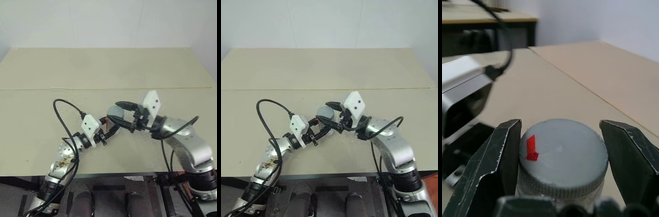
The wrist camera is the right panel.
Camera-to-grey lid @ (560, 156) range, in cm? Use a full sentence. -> From the viewpoint of this photo, the grey lid @ (560, 156) is 8.3 centimeters away.
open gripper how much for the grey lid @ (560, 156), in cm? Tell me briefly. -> The true width of the grey lid @ (560, 156) is 4.1 centimeters.
